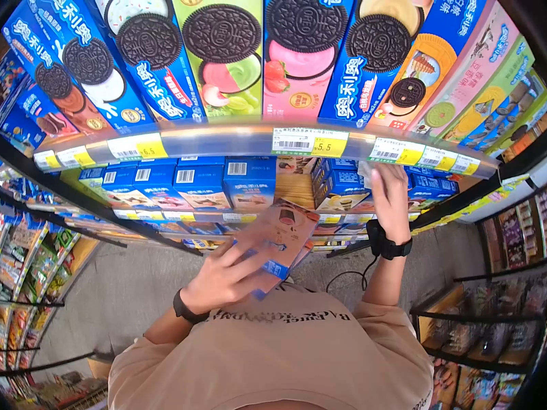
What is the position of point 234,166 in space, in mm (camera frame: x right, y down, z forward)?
(-64, -63, 340)

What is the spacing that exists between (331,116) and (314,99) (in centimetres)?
2.8

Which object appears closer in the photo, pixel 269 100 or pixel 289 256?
pixel 269 100

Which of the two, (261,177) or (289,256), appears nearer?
(289,256)

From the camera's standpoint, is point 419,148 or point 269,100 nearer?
point 269,100

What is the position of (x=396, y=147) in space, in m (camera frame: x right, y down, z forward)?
(0.144, -0.066, 0.209)

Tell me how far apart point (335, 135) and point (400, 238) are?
0.217 metres

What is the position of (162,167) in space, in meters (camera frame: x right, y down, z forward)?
(-0.198, -0.067, 0.335)

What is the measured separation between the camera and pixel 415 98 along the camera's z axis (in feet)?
0.491

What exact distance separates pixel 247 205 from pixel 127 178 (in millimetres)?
256

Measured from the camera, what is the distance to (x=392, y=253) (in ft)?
1.015

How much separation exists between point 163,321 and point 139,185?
0.806 ft

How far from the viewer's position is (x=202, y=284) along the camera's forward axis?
27.0 centimetres

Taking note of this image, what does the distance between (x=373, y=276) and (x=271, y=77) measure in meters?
0.375

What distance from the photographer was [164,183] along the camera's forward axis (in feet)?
1.075

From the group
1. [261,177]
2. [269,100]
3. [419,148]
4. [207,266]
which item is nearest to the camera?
[269,100]

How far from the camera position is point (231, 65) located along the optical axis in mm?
129

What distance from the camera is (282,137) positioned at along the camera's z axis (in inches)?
7.99

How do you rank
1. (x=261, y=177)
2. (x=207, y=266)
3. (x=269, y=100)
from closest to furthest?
(x=269, y=100) → (x=207, y=266) → (x=261, y=177)

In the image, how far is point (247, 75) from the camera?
13.9 centimetres

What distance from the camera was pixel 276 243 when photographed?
294 mm

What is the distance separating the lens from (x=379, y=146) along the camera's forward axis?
21.0cm

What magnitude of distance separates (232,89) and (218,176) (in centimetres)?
19.6
